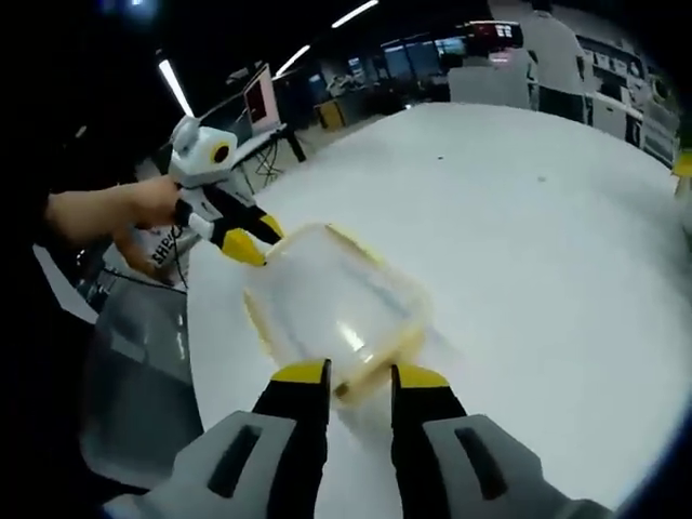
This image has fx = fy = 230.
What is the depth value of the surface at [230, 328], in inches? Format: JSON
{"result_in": 11.5}
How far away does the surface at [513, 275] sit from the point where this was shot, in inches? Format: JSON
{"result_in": 7.7}
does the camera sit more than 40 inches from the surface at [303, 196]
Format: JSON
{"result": false}
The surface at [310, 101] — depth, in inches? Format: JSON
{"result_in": 169.2}
